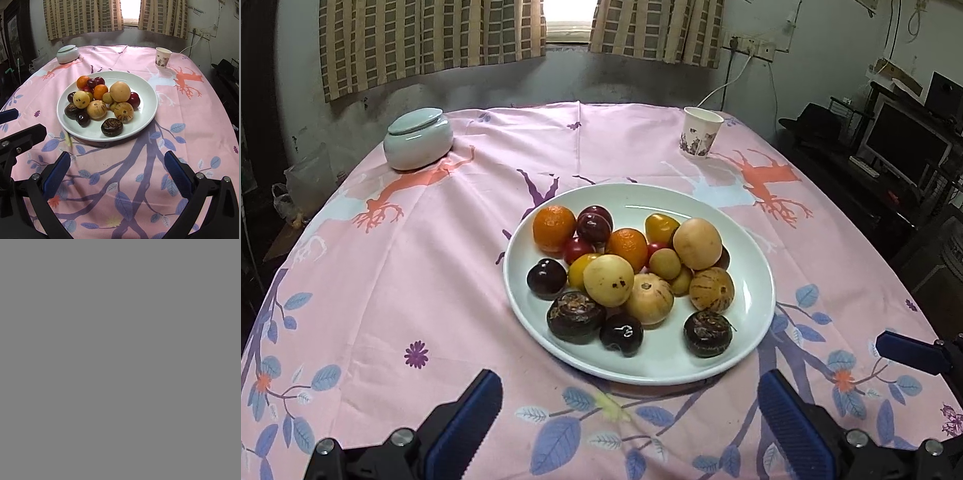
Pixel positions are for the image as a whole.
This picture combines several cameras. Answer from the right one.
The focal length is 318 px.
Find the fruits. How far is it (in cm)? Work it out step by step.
Pixel: (628, 275)
Edges: (608, 254), (608, 307)
Size in the image = 307 - 254 = 53 px
Physical size ≈ 3.9 cm
Distance from the camera = focal length × physical size / size in the image = 318 × 3.9 / 53 = 23.4 cm
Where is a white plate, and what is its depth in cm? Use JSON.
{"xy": [752, 268], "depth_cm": 31.5}
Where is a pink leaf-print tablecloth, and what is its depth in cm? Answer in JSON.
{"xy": [422, 274], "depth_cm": 28.6}
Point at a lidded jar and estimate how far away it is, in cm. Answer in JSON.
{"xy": [418, 138], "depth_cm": 40.6}
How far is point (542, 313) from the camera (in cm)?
26.3
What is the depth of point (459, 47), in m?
0.693
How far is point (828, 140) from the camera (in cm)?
103.9
